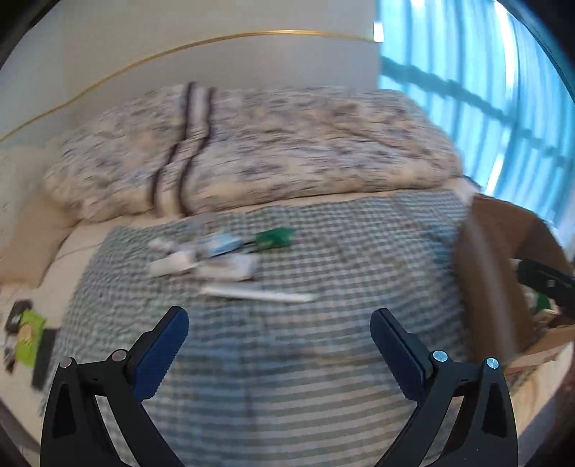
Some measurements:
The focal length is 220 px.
> Locate a long white strip with one point.
x=257, y=293
> Of the two, the surface at x=211, y=217 and the surface at x=206, y=283, which one is farther back?
surface at x=211, y=217
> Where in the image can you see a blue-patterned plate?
Not visible
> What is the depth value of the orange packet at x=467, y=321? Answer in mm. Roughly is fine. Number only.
No orange packet visible
> Say which is nearer to the lens: the surface at x=177, y=392 or the surface at x=178, y=140.
surface at x=177, y=392
